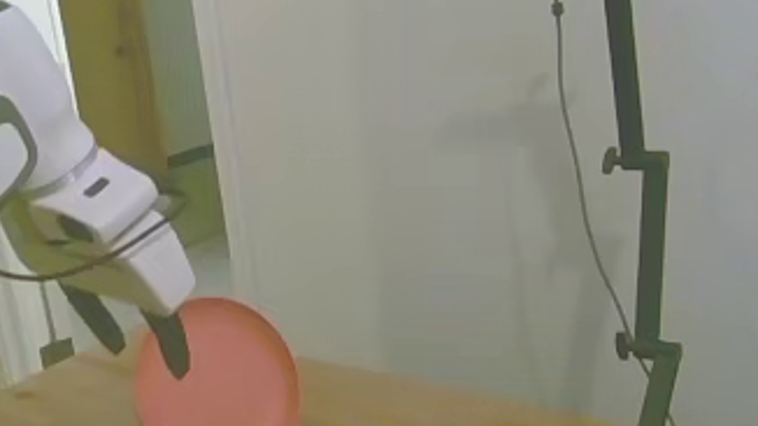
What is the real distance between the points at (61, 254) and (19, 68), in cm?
18.6
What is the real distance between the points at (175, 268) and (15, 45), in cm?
20.3
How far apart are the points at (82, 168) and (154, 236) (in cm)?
7.5
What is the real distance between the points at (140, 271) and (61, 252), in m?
0.111
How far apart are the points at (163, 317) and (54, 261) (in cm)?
10.9
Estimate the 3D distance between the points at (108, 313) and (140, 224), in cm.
18.2
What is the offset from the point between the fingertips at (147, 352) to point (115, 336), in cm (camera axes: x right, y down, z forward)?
-3.4, -1.2, 2.1
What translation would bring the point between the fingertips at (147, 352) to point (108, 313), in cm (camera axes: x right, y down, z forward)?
-3.8, -3.5, 1.0
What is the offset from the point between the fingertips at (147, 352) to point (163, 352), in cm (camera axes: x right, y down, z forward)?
2.1, -0.7, -5.0
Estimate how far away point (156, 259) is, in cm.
68.7
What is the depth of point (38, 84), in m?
0.645
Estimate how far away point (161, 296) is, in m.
0.695
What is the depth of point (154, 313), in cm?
74.4
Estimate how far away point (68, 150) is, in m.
0.677
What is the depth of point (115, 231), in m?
0.665
